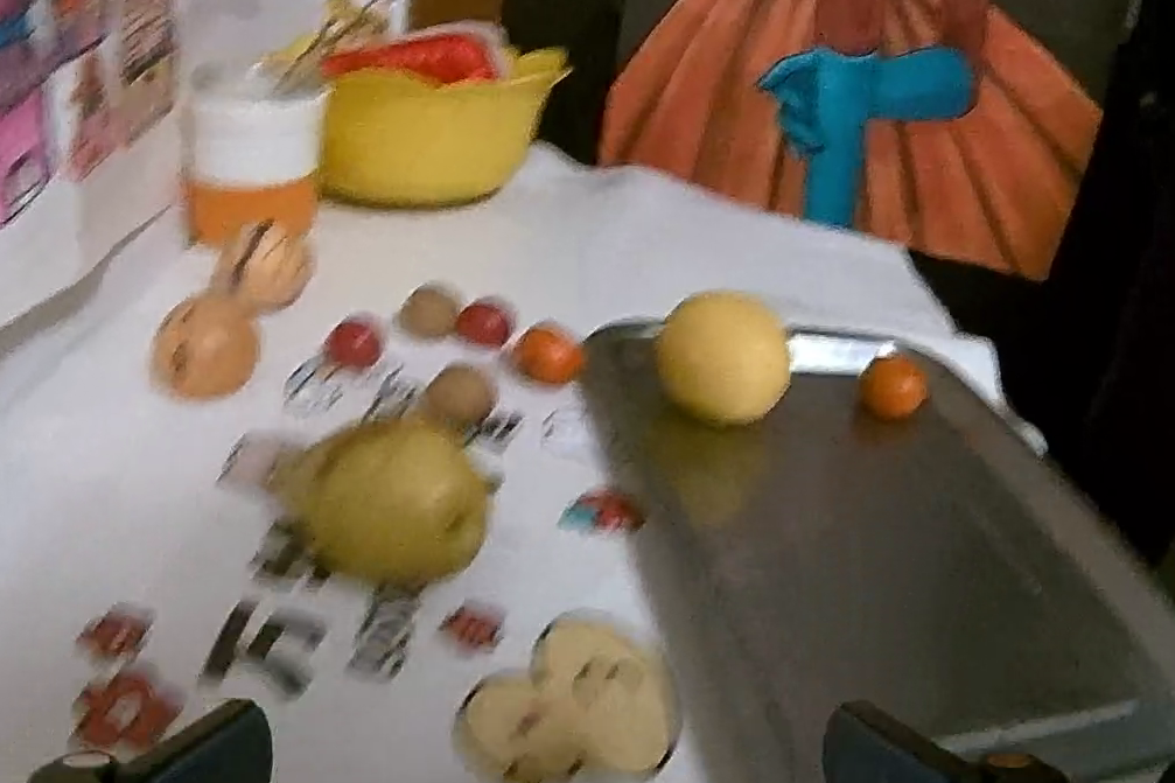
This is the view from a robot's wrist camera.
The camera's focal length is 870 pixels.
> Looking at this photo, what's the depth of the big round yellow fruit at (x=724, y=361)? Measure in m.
0.350
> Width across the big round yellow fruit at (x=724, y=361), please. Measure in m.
0.057
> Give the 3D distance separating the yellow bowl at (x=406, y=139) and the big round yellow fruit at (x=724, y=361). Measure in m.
0.277
